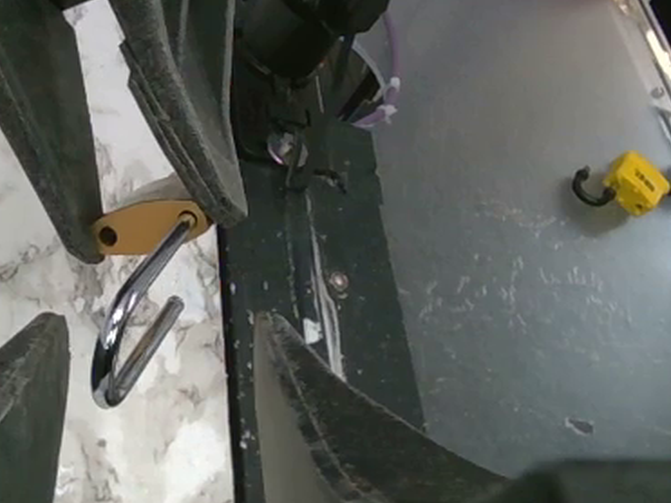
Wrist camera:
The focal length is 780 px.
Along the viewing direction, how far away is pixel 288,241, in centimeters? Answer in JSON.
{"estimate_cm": 49.7}
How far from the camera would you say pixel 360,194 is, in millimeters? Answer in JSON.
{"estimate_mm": 555}
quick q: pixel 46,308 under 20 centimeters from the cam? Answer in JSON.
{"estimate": false}
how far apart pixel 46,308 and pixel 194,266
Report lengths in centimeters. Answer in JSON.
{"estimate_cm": 9.5}
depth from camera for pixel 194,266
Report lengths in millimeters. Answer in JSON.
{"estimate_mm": 450}
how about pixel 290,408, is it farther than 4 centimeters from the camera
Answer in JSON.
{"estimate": true}
